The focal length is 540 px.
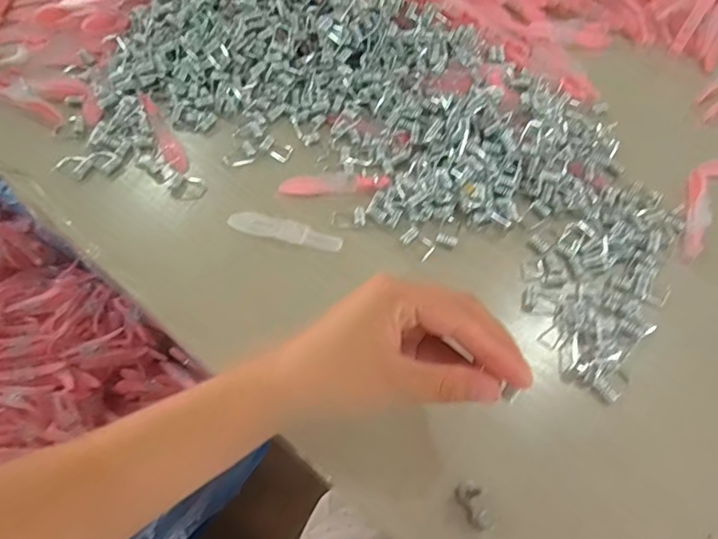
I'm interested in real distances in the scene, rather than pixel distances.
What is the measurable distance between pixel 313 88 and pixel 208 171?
0.106m

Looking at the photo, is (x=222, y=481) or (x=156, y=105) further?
(x=222, y=481)

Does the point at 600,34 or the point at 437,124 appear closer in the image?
the point at 437,124

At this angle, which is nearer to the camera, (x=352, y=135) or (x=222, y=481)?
(x=352, y=135)

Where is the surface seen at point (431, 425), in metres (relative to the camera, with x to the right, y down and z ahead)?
(0.041, 0.088, 0.305)

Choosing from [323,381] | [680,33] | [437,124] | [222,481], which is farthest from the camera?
[222,481]

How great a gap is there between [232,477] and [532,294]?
0.475 m

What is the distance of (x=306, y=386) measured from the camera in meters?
0.263

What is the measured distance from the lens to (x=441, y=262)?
1.211 feet

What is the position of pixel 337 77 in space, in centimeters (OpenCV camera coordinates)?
(-1.7, -15.1, 42.4)

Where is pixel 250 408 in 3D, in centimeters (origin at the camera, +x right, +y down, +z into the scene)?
(-5.3, 6.9, 26.7)

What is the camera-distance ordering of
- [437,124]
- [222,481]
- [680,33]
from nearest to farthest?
[437,124] < [680,33] < [222,481]

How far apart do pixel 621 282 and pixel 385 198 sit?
0.167 metres

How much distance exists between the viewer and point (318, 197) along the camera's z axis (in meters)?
0.387

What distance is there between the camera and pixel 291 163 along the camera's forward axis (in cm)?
40.2

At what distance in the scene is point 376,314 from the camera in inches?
10.00

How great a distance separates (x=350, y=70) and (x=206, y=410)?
283 mm

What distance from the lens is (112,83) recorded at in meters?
0.416

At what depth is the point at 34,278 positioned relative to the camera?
2.594 ft

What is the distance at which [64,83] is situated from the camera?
1.400ft

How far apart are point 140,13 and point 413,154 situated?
25.2 cm

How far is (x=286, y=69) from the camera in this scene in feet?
1.407

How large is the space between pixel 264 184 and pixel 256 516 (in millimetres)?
807
